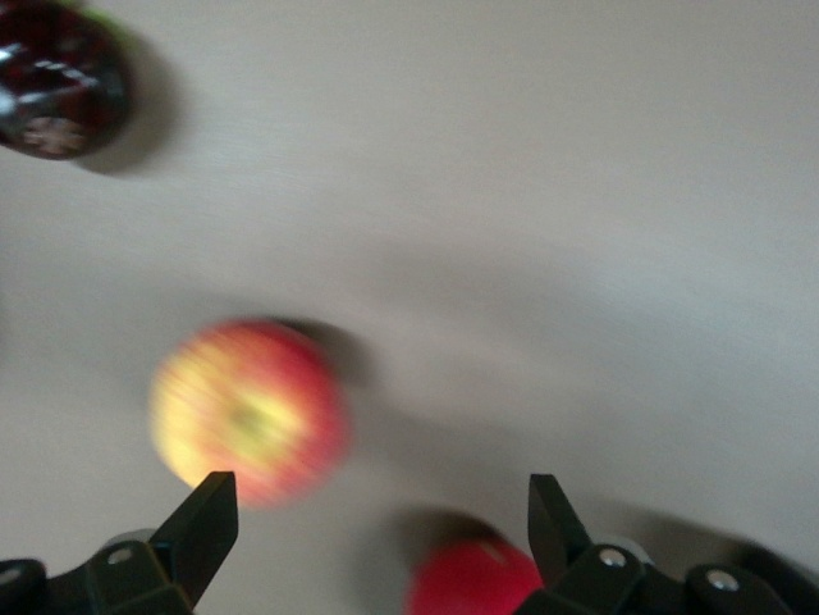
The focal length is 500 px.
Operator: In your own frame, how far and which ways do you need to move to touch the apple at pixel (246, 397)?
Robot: 2 in to the left, 1 in up, 1 in forward
